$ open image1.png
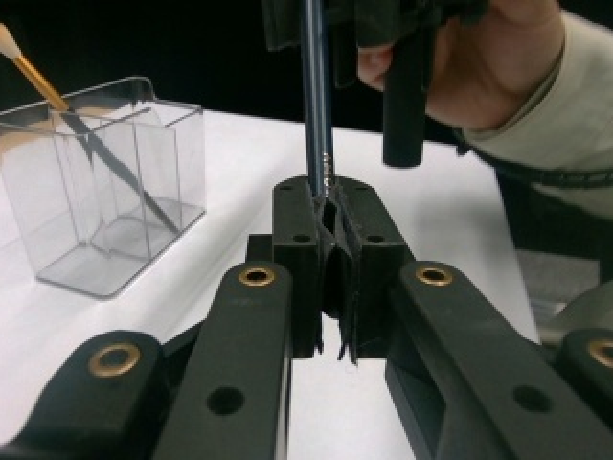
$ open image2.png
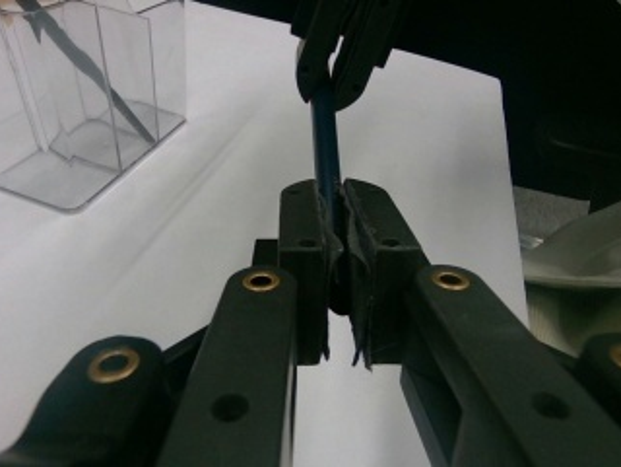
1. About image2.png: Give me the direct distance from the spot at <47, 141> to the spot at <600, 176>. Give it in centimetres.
Approximately 42.3 centimetres.
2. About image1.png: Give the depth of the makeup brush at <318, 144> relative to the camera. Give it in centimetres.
12.3 centimetres from the camera.
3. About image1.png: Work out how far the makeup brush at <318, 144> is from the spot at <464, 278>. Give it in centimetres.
That's roughly 6.2 centimetres.
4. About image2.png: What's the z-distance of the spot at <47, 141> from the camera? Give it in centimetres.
20.9 centimetres, roughly.
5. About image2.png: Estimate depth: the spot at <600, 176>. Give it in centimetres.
It's roughly 37.5 centimetres from the lens.
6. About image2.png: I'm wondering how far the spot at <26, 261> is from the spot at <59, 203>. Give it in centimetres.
I get 4.0 centimetres.
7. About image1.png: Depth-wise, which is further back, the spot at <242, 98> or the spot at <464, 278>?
The spot at <242, 98> is the farther one.
